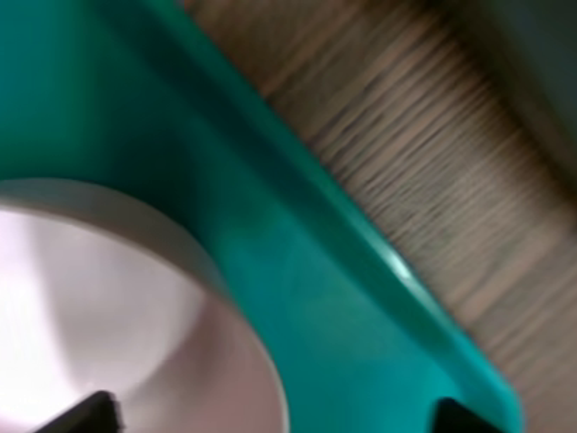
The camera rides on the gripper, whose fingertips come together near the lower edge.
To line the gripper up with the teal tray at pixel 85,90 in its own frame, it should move 5 cm to the left and 6 cm up.
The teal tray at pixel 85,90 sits 9 cm from the gripper's fingertips.
